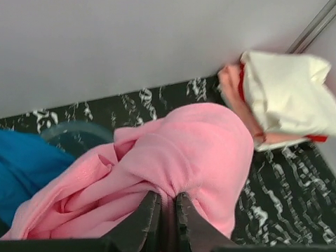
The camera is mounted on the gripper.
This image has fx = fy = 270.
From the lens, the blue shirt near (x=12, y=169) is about thirty-eight centimetres away.
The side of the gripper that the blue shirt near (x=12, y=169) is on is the left.
